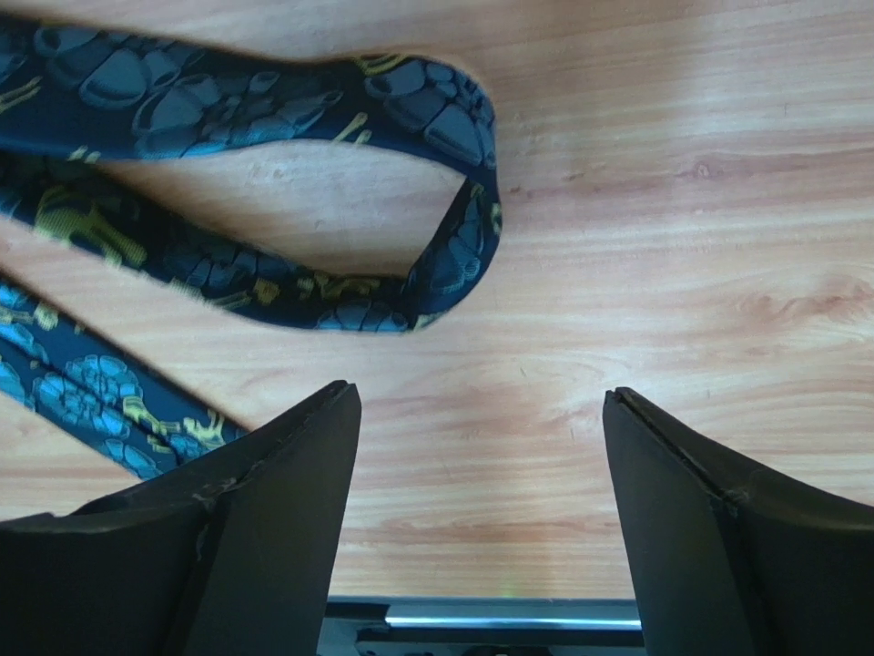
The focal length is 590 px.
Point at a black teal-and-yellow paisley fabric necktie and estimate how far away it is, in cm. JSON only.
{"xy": [41, 98], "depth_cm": 16.3}
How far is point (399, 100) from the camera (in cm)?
15.3
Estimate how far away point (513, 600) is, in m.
0.350
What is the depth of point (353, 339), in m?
0.239
